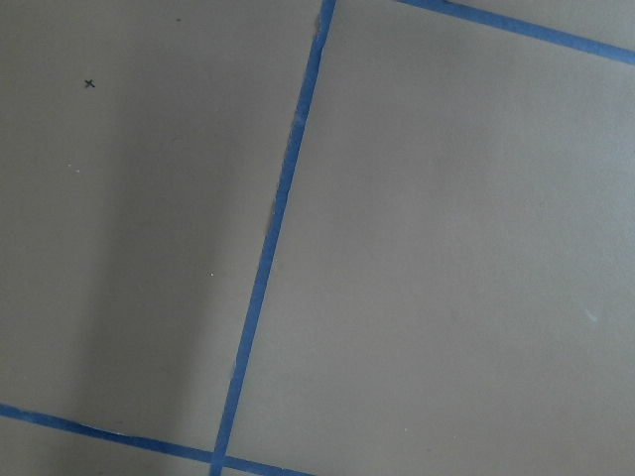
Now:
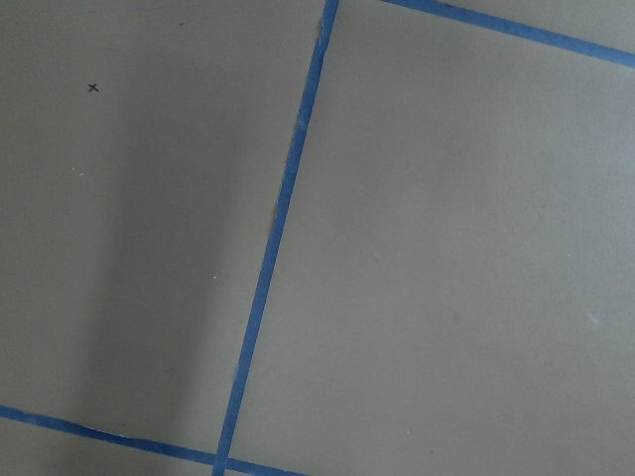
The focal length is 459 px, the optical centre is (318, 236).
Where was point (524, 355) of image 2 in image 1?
[522, 353]
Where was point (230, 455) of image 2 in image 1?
[228, 453]
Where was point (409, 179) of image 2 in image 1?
[407, 177]
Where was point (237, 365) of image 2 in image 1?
[235, 363]
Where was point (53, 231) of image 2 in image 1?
[49, 228]
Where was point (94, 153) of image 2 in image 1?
[91, 149]
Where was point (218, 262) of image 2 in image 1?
[216, 259]
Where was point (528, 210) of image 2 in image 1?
[526, 208]
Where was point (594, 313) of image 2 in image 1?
[593, 311]
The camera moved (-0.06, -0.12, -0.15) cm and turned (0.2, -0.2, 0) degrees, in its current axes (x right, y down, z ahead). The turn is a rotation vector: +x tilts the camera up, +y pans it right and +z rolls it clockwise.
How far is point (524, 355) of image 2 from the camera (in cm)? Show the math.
In image 1: (522, 353)
Lens distortion: small
With the camera's turn undone = (522, 353) rotated by (-0.2, 0.2, 0) degrees = (524, 355)
Shift in x = 524 − 524 = 0 px, too small to triangulate
Estimated depth ≈ 38.1 cm
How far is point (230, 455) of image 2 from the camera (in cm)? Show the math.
In image 1: (228, 453)
Lens distortion: small
With the camera's turn undone = (228, 453) rotated by (-0.2, 0.2, 0) degrees = (230, 455)
Shift in x = 230 − 230 = 0 px, too small to triangulate
Estimated depth ≈ 38.4 cm
